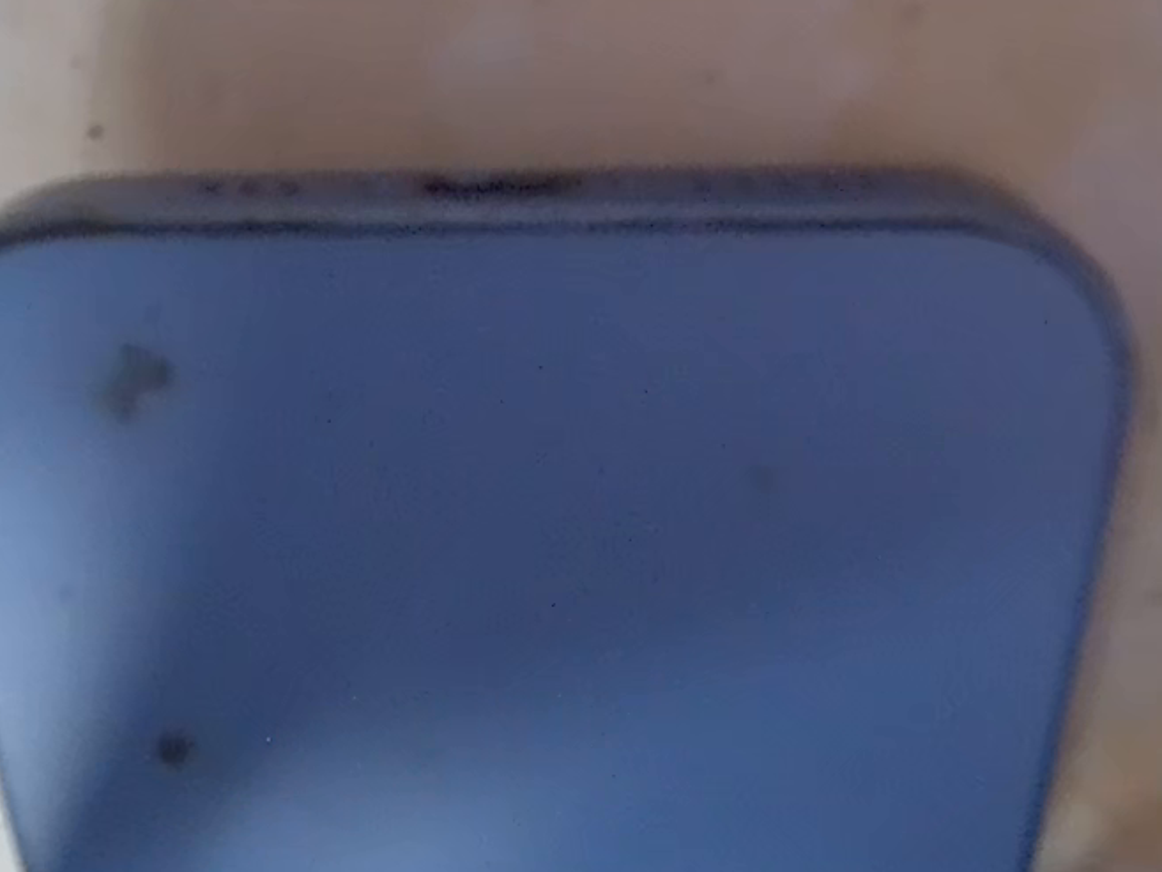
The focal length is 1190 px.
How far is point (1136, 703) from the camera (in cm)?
8.1
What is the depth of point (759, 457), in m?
0.065
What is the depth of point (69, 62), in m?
0.082
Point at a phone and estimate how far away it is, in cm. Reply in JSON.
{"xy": [519, 538], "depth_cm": 6.7}
